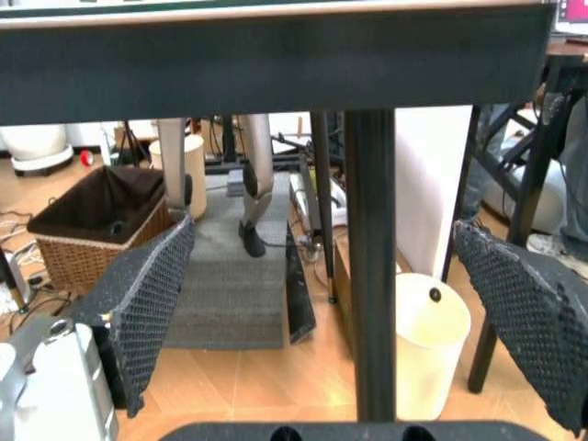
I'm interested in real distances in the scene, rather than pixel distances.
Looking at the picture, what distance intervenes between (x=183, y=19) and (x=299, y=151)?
6.578 ft

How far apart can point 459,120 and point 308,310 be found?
67.3 centimetres

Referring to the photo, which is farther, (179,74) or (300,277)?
(300,277)

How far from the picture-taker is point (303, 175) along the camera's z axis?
182.1 cm

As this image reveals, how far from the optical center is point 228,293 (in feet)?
3.586

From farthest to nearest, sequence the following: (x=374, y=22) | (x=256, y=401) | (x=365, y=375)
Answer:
1. (x=256, y=401)
2. (x=365, y=375)
3. (x=374, y=22)

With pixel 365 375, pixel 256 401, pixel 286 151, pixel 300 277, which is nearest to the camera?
pixel 365 375

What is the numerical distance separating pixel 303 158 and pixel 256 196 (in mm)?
1029

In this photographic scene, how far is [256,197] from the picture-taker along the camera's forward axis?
1061 millimetres

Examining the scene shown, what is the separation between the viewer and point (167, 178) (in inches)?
40.48

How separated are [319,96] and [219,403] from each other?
903 millimetres

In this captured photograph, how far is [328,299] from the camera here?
1229 mm

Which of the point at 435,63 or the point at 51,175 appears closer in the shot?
the point at 435,63

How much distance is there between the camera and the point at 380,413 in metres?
0.351

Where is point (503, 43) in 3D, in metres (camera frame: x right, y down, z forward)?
(0.119, -0.076, 0.166)

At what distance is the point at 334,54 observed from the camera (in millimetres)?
167

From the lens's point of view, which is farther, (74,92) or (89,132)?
(89,132)

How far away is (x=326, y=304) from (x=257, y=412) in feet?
1.456

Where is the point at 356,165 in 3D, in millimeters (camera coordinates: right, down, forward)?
(57, -38, 265)

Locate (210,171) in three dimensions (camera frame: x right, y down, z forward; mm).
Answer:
(-525, -246, 1920)

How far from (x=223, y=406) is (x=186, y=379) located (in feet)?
0.516

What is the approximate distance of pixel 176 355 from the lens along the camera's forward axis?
104.1 centimetres

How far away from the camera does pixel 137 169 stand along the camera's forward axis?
1.335 m
